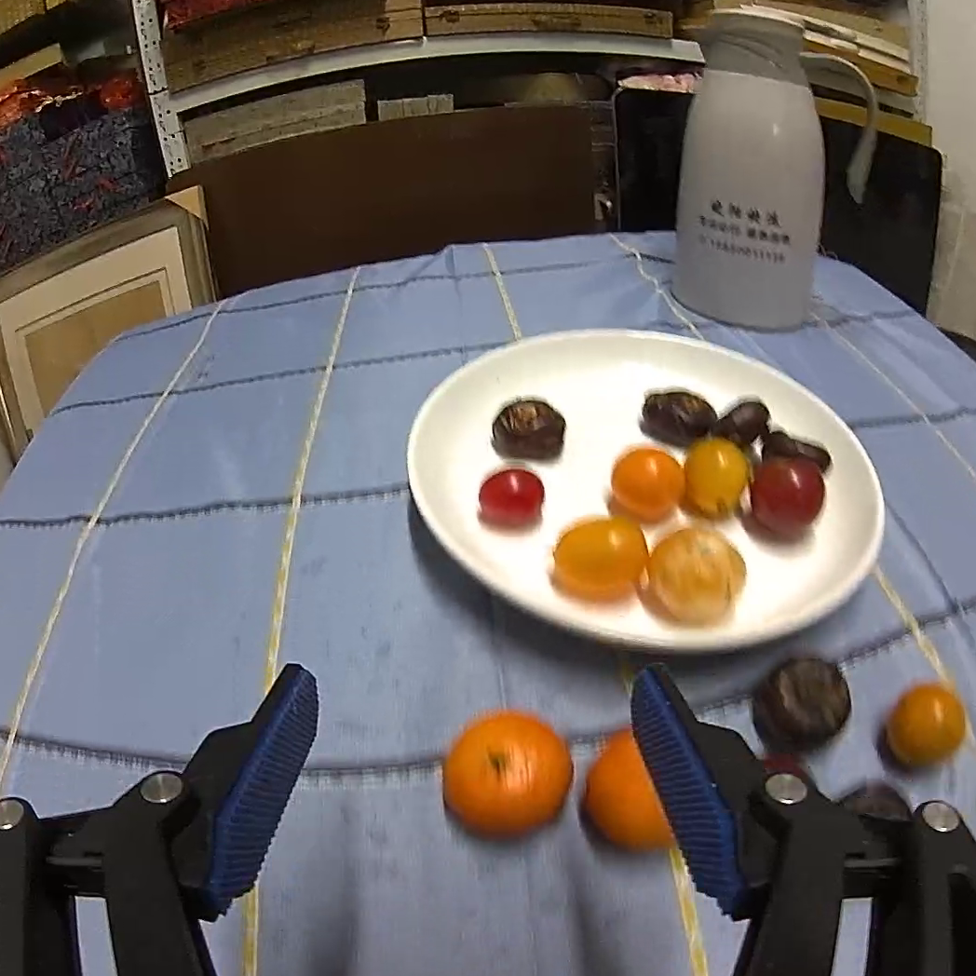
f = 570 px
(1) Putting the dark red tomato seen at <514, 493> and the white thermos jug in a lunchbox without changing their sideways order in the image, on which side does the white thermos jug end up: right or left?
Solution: right
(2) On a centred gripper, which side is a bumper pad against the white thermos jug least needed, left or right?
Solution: left
